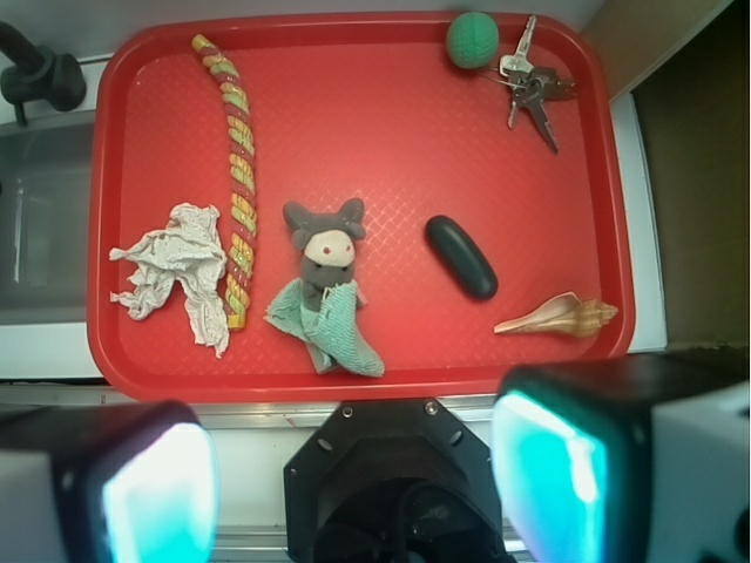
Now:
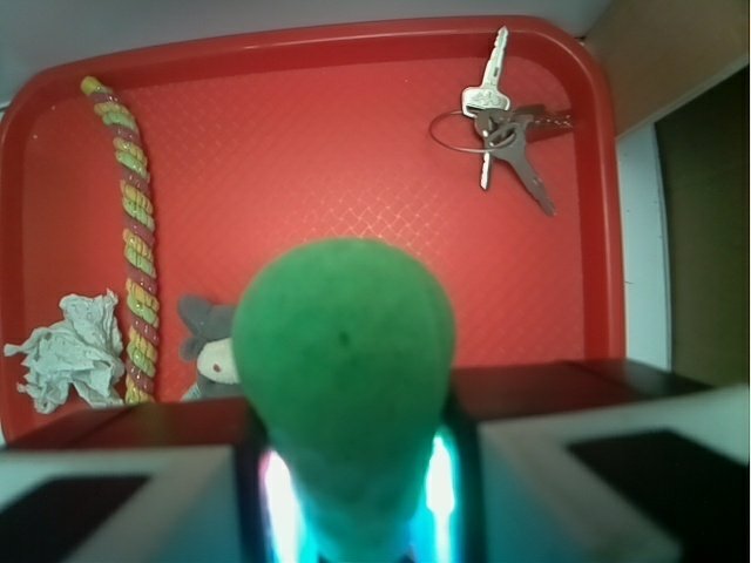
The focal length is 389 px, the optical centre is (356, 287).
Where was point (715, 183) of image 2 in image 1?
[681, 129]
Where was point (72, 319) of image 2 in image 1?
[186, 222]
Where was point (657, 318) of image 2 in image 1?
[648, 236]
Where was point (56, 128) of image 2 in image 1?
[161, 76]
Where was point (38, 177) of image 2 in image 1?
[141, 115]
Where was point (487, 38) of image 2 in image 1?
[516, 29]
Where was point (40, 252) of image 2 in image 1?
[141, 177]
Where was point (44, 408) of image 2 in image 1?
[138, 313]
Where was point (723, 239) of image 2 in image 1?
[691, 167]
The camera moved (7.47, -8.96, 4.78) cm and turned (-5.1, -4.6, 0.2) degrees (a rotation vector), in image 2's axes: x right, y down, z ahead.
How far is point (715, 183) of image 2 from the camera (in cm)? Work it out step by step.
In image 1: (681, 129)
Lens distortion: too large to triangulate
Depth by eye: about 19.6 cm
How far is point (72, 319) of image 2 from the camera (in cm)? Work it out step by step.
In image 1: (186, 222)
Lens distortion: too large to triangulate
Depth by eye: about 23.1 cm
